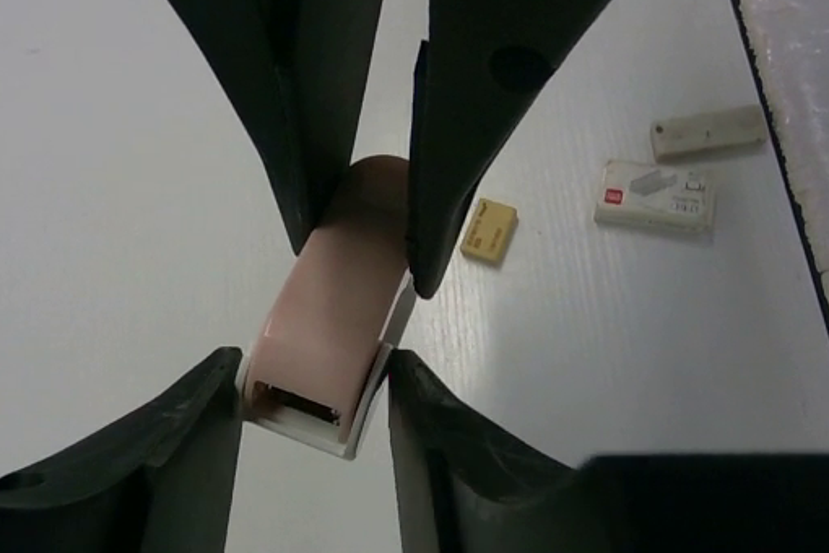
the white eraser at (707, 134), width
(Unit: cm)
2.3 cm
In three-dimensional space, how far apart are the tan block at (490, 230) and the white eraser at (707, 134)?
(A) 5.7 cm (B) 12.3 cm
B
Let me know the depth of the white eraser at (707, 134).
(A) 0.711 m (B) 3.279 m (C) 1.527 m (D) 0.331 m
D
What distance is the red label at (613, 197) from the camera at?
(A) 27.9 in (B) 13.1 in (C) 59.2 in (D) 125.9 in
B
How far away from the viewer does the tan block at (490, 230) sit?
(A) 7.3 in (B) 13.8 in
B
